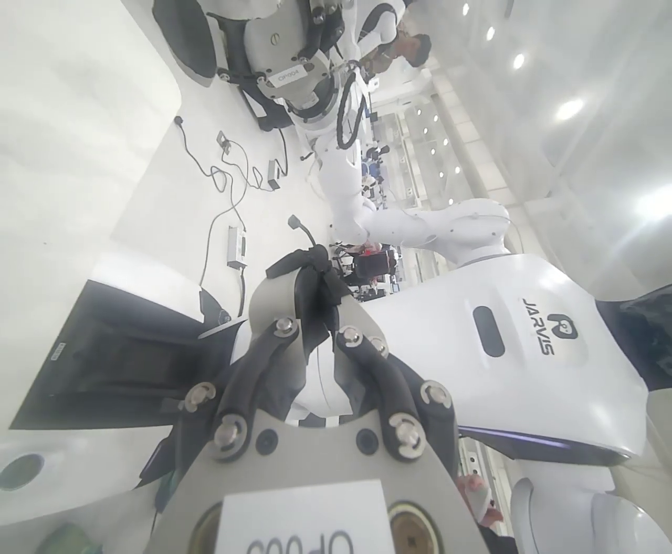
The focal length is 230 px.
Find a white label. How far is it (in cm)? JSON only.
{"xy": [344, 518], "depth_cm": 4.7}
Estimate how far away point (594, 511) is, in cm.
26.5
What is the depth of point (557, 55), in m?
3.481
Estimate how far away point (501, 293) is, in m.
0.330
